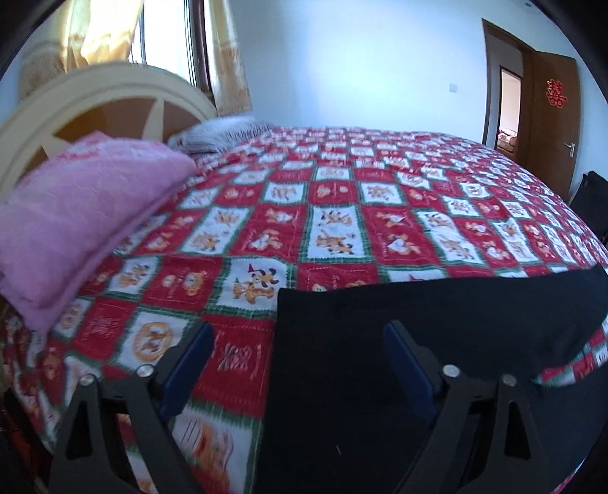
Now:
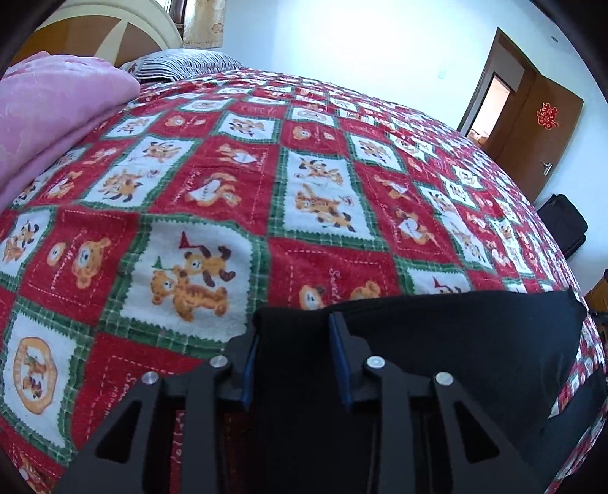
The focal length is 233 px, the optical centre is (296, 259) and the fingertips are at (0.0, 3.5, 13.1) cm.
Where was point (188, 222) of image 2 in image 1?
[252, 258]
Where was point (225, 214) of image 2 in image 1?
[272, 253]
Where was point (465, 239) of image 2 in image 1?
[453, 245]
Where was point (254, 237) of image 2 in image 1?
[289, 263]
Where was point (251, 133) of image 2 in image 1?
[287, 197]
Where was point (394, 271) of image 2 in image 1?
[376, 273]
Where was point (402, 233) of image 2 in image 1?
[390, 250]
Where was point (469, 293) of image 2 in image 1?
[438, 279]
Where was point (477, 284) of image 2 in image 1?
[454, 274]
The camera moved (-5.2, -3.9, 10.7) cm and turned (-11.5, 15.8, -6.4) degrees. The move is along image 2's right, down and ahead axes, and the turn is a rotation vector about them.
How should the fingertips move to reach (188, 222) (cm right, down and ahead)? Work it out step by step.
Match in image 1: (252, 258)
Lens distortion: too large to triangulate
Estimated depth ≈ 14.6 cm
Right of the camera ≈ -7.4 cm
Down from the camera ≈ -2.5 cm
Offset = (right, down, depth) - fingertips = (-7.4, -2.5, 14.6) - (0.0, 3.5, 13.1) = (-7.4, -6.0, 1.5) cm
Between the fingers? no
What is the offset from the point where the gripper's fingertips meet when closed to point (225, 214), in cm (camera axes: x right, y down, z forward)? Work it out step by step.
Match in image 1: (272, 253)
Lens distortion: too large to triangulate
Estimated depth ≈ 16.1 cm
Right of the camera ≈ -5.2 cm
Down from the camera ≈ -3.3 cm
Offset = (right, down, depth) - fingertips = (-5.2, -3.3, 16.1) - (0.0, 3.5, 13.1) = (-5.2, -6.8, 3.0) cm
Between the fingers? no
